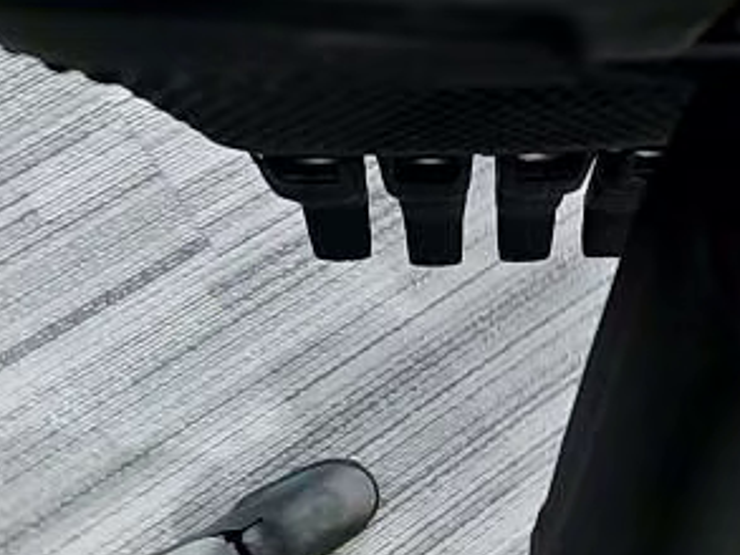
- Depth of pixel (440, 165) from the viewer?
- Around 13.0 cm
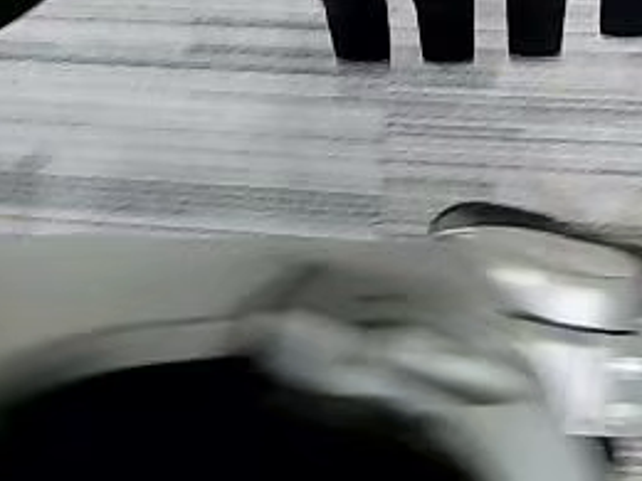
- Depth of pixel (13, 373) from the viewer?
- Around 10.0 cm
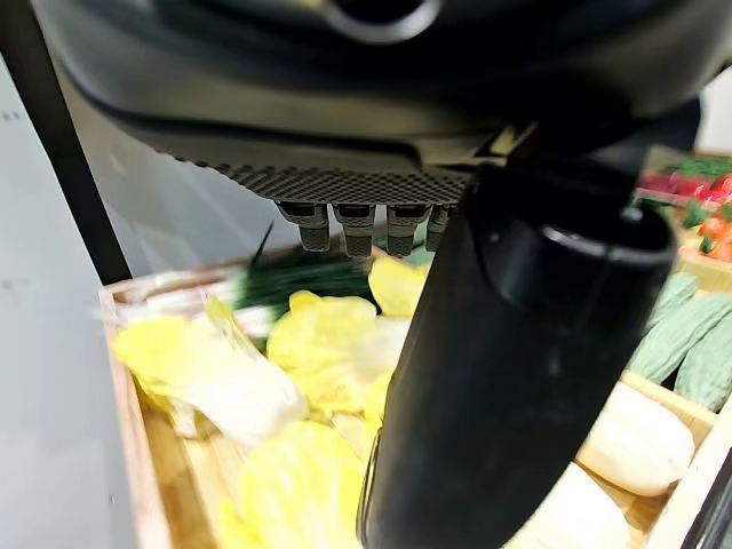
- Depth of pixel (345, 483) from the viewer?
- Around 20.1 cm
